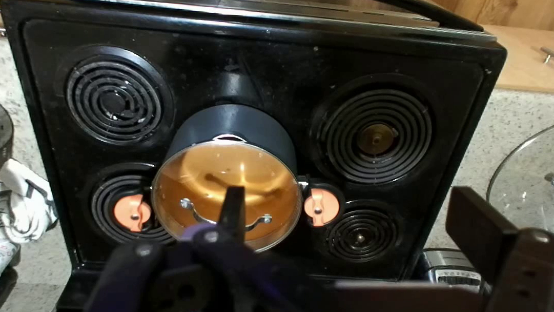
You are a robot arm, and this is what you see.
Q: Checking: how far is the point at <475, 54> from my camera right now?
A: 58.7 cm
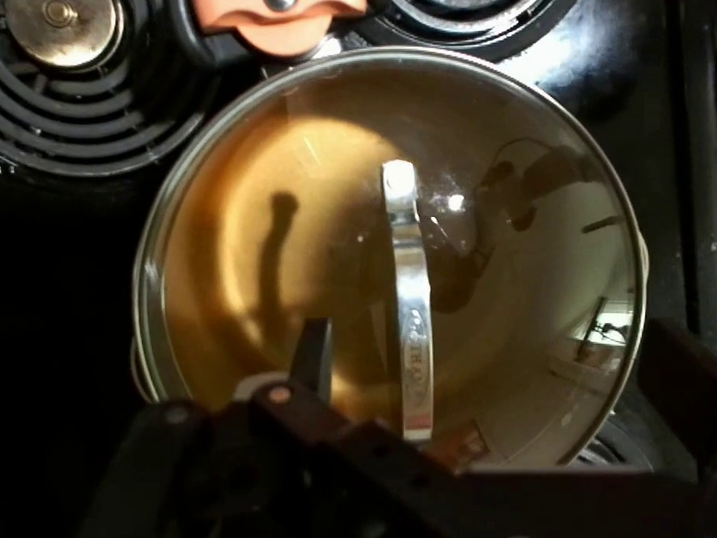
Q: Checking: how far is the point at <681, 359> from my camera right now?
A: 13.6 cm
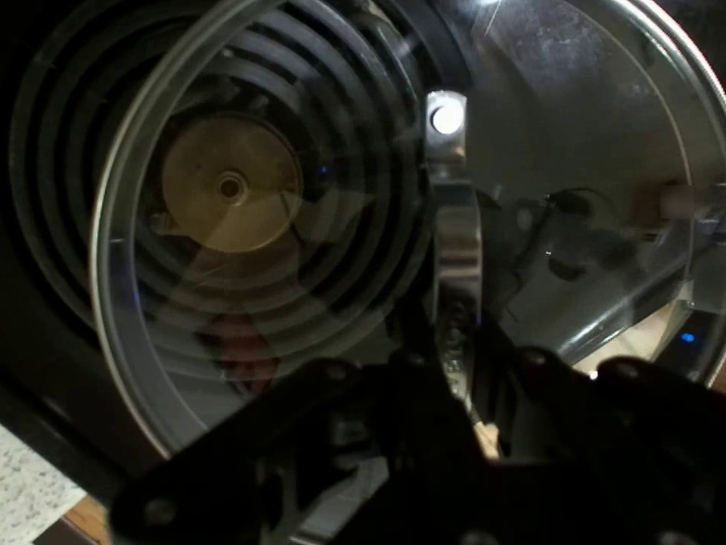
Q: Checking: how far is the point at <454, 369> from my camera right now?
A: 15.9 cm
